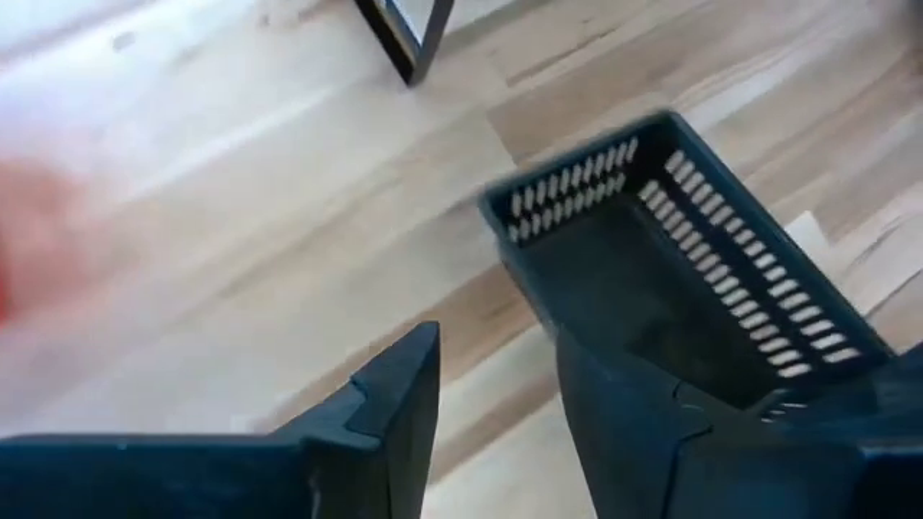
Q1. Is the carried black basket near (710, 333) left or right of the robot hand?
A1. right

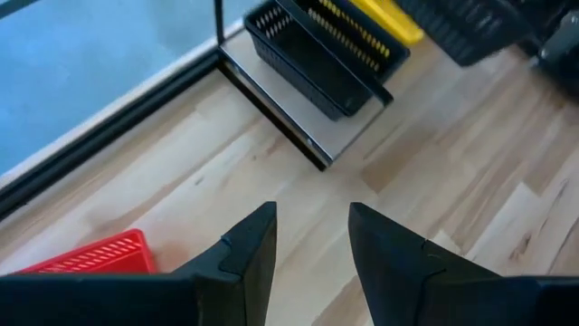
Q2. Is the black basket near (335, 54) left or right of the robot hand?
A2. right

